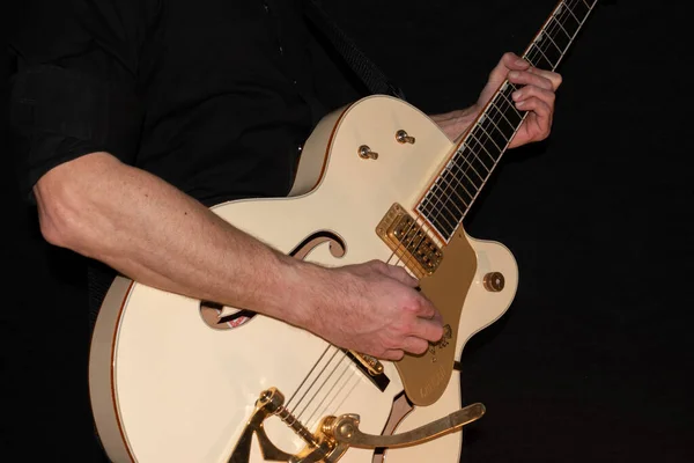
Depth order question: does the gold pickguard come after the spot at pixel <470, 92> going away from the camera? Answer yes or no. no
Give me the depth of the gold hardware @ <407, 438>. approx. 1.18 m
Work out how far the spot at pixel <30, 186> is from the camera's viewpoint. approx. 1.04 m
